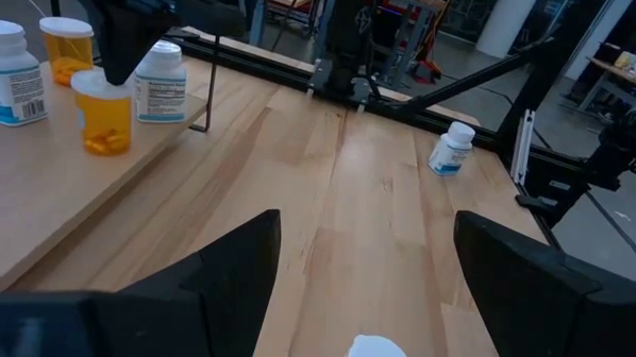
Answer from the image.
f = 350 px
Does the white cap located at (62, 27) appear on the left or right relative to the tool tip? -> Left
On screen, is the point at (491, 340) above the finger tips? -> No
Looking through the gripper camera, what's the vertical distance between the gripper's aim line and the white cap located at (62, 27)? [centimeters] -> 7.5 cm up
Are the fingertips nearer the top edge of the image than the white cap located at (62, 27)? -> No
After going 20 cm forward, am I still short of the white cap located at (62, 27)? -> Yes
